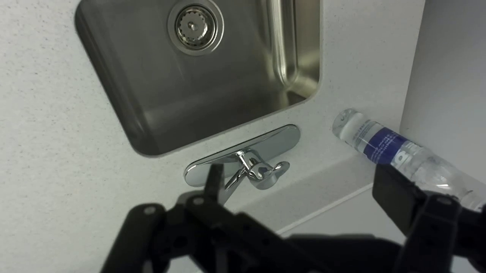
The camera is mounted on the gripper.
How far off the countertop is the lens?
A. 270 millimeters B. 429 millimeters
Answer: B
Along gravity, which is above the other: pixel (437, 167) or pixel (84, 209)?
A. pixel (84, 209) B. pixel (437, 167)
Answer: B
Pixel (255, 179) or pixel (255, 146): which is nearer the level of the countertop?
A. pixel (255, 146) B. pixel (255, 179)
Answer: A
